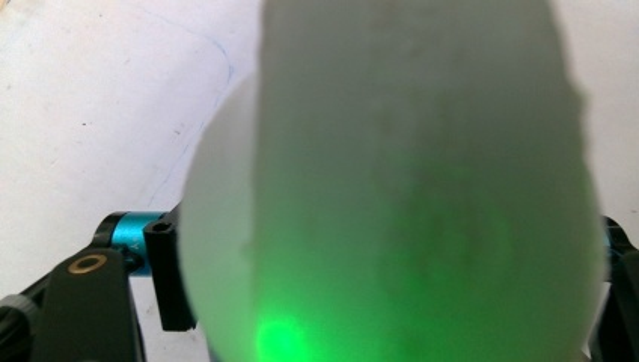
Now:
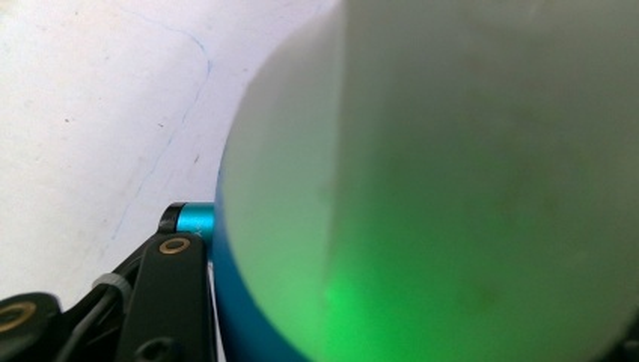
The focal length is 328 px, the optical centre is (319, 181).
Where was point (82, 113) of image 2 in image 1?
[99, 117]
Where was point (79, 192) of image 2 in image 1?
[91, 198]
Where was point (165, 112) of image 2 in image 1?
[182, 118]
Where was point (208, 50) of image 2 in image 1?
[230, 54]
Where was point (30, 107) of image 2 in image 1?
[50, 110]
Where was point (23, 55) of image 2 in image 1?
[46, 56]
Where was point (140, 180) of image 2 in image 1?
[154, 189]
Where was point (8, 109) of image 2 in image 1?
[28, 111]
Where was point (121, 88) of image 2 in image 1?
[139, 92]
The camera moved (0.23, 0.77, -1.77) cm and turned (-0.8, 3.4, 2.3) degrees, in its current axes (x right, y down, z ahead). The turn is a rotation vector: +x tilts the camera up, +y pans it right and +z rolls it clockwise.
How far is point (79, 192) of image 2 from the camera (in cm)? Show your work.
Match in image 1: (91, 198)
Lens distortion: small
With the camera's turn undone = (91, 198) rotated by (0.8, -3.4, -2.3) degrees = (62, 204)
Shift in x = 62 - 79 = -17 px
Pixels from centre = 62 - 319 = -257 px
Depth = (focal length * move right - pixels from centre * move ahead) / shift = (328 * 0.23 - (-257) * (-1.77)) / (-17) = (75.44 - 454.89) / (-17) = -379.45 / (-17) = 22.3 cm
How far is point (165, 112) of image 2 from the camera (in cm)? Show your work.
Match in image 1: (182, 118)
Lens distortion: small
With the camera's turn undone = (182, 118) rotated by (0.8, -3.4, -2.3) degrees = (156, 118)
Shift in x = 156 - 165 = -9 px, too small to triangulate
Estimated depth: about 24.8 cm
